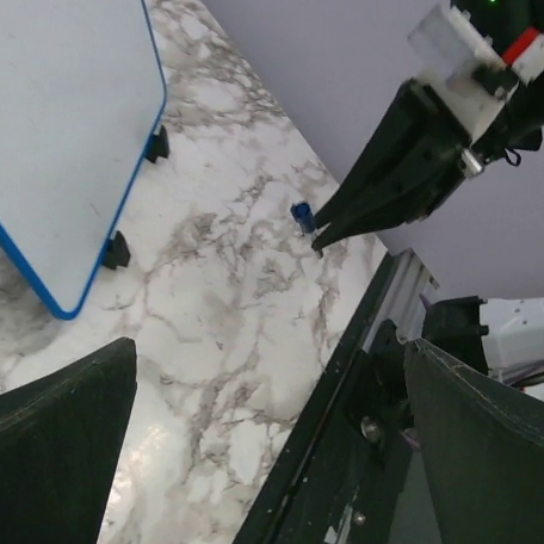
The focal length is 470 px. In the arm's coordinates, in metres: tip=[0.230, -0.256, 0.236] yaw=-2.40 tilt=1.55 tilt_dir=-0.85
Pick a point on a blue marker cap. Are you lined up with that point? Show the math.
Blue marker cap: at (302, 214)
Spot straight below the gripper: (30, 490)
Error right in the picture ≈ 0.074 m
Error up in the picture ≈ 0.167 m
Picture right, in the arm's axes = (cos(yaw), sin(yaw)) = (cos(-2.40), sin(-2.40)) = (-0.737, -0.675)
Picture up, in the arm's axes = (-sin(yaw), cos(yaw)) = (0.675, -0.737)
Move = error right × picture right + error up × picture up = 0.074 × (-0.737, -0.675) + 0.167 × (0.675, -0.737) = (0.058, -0.173) m
Goal = tip + move = (0.230, -0.256) + (0.058, -0.173) = (0.288, -0.429) m
Distance to move = √(0.058² + (-0.173)²) = 0.182 m
Lined up (within 0.02 m)? 0.182 ≥ 0.02, so no
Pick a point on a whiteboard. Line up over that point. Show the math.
Whiteboard: at (37, 98)
Spot straight below the gripper: (30, 490)
Error right in the picture ≈ -0.095 m
Error up in the picture ≈ 0.178 m
Picture right, in the arm's axes = (cos(yaw), sin(yaw)) = (cos(-2.40), sin(-2.40)) = (-0.737, -0.675)
Picture up, in the arm's axes = (-sin(yaw), cos(yaw)) = (0.675, -0.737)
Move = error right × picture right + error up × picture up = -0.095 × (-0.737, -0.675) + 0.178 × (0.675, -0.737) = (0.190, -0.067) m
Goal = tip + move = (0.230, -0.256) + (0.190, -0.067) = (0.420, -0.323) m
Distance to move = √(0.190² + (-0.067)²) = 0.201 m
Lined up already (within 0.02 m)? 0.201 ≥ 0.02, so no
